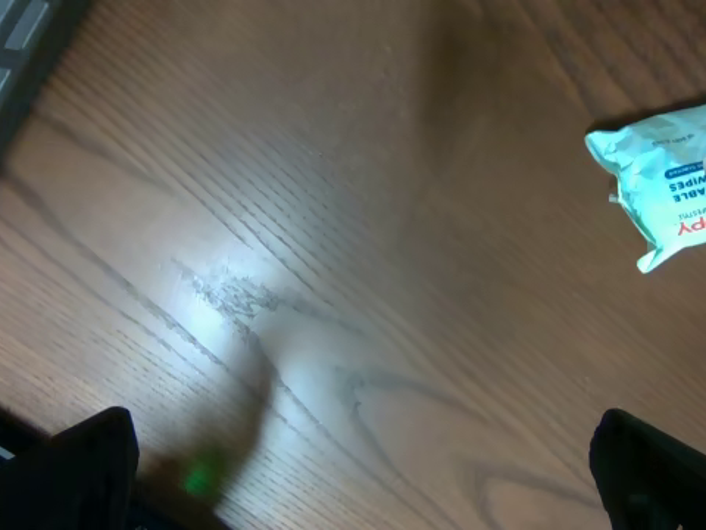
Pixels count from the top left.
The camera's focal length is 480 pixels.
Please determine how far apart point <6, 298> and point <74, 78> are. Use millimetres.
146 mm.
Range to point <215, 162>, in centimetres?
27.9 cm.
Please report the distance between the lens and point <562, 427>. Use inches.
12.5 in.
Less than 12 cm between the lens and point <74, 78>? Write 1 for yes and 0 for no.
0
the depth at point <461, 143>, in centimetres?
27.1 cm.
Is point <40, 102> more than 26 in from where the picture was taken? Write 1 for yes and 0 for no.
0
